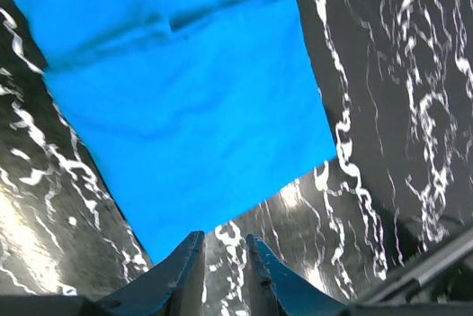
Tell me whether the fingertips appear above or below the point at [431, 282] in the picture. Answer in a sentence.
The fingertips appear above the point at [431, 282] in the picture.
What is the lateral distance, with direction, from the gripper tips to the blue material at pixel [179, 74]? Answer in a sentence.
Measured left/right from the fingertips, the blue material at pixel [179, 74] sits 4.2 centimetres left.
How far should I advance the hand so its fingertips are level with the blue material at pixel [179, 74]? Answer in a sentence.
The along-axis distance from the fingertips to the blue material at pixel [179, 74] works out to 18.8 centimetres.
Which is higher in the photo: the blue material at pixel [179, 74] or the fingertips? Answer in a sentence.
In the photo, the blue material at pixel [179, 74] appears higher than the fingertips.
